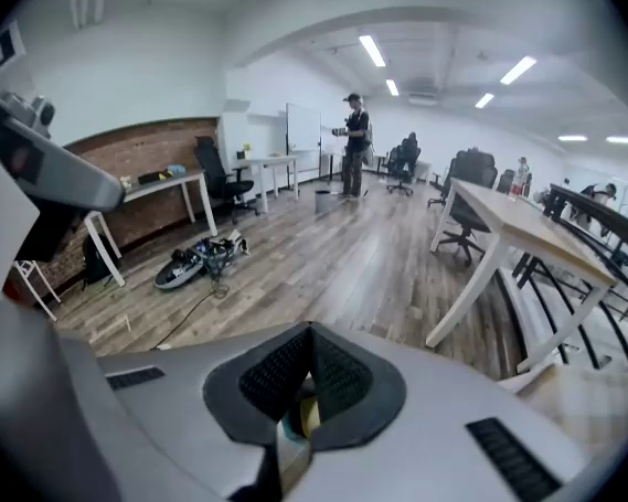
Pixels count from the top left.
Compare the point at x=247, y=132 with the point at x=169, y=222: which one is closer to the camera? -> The point at x=169, y=222
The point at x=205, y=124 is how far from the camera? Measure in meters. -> About 1.68 metres
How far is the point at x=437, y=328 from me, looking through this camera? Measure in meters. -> About 0.73 metres
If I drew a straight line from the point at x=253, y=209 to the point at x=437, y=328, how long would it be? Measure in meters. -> About 2.42 metres
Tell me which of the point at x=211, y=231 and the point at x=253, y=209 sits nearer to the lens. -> The point at x=211, y=231
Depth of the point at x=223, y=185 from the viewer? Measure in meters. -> About 1.89 metres
